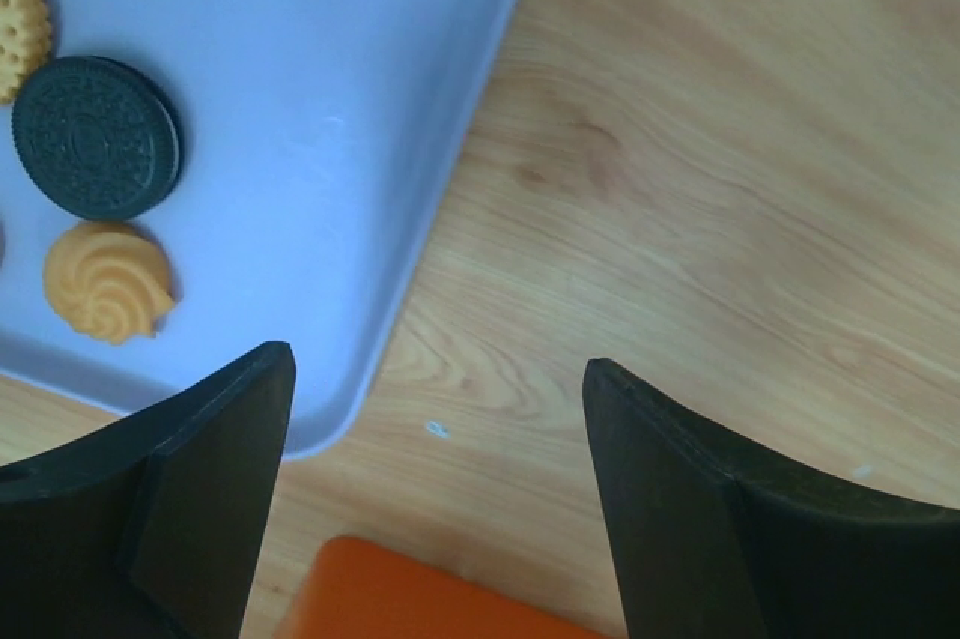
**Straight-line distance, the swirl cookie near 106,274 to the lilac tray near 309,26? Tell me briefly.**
Approximately 9.8 centimetres.

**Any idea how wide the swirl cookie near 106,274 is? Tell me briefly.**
Looks like 3.9 centimetres.

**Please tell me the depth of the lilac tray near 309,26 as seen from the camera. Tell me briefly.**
17.4 centimetres, roughly.

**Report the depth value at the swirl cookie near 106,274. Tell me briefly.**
Close to 19.9 centimetres.

